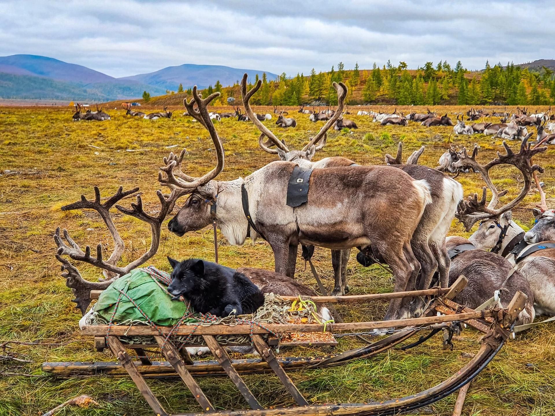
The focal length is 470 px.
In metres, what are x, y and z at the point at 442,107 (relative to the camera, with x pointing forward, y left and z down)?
(58.00, -20.33, -12.48)

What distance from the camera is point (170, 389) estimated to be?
4211 millimetres

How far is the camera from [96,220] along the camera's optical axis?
9.66 m

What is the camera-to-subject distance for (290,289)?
4.78 meters

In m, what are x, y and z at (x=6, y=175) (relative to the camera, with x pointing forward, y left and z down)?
(14.08, 8.12, -0.98)

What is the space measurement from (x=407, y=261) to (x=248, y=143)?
53.9 ft

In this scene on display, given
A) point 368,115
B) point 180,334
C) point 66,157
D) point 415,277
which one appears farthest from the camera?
point 368,115

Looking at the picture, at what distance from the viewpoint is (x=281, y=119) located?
28609 millimetres

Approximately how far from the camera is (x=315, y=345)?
189 inches

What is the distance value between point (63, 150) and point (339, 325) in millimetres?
18409

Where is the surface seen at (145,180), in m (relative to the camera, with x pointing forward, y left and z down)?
(13.65, 3.84, -0.81)

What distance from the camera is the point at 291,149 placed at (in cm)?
1845

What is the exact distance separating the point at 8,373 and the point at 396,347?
12.4 feet

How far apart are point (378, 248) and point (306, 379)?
1.59 meters

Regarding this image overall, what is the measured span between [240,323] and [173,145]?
712 inches

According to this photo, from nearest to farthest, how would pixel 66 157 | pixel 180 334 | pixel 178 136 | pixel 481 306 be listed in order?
1. pixel 180 334
2. pixel 481 306
3. pixel 66 157
4. pixel 178 136

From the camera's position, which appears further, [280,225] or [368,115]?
[368,115]

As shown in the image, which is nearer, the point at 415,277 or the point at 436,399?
the point at 436,399

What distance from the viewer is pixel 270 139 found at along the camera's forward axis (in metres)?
7.93

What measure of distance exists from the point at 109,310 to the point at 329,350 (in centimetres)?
247

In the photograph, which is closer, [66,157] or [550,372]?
[550,372]

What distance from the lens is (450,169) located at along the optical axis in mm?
14070

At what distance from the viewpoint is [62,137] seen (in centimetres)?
2262
